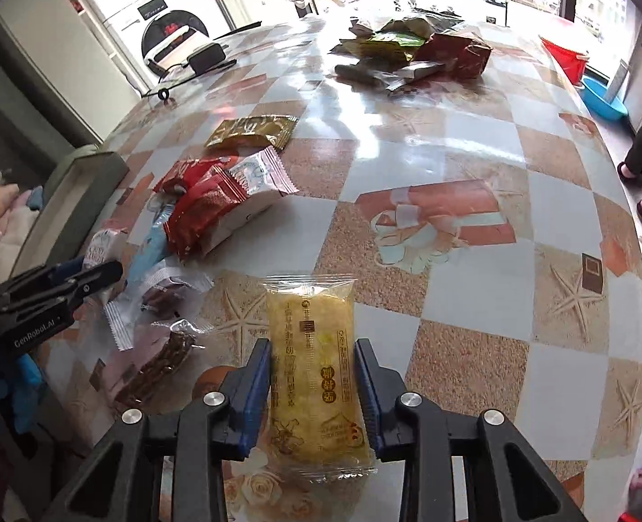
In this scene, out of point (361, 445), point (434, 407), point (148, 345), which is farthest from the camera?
point (148, 345)

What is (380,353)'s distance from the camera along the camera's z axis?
0.442ft

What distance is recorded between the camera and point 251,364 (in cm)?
9.7

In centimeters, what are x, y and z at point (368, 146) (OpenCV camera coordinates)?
(3.7, -8.8, 19.9)

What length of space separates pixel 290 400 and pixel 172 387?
0.325 feet

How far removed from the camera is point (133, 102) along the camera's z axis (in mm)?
838

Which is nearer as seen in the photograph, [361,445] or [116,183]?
[361,445]

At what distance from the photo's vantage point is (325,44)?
32.4cm

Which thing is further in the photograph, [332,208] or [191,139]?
[191,139]

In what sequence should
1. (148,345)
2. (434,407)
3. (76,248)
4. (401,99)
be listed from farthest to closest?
1. (76,248)
2. (401,99)
3. (148,345)
4. (434,407)

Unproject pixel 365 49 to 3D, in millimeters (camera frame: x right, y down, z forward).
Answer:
(52, -241, 248)

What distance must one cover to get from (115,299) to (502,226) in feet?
0.899

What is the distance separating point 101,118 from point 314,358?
4.006ft

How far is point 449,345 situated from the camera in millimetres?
127

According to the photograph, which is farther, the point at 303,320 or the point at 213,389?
the point at 213,389

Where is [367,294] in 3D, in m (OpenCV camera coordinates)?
(0.026, 0.018, 0.150)

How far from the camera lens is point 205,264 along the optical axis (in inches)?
7.31

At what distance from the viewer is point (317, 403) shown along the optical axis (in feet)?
0.340

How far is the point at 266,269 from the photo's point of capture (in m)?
0.172

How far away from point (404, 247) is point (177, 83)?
0.542m

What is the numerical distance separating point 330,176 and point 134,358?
183 millimetres

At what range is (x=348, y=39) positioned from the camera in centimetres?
23.4

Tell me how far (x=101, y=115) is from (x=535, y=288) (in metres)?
1.294
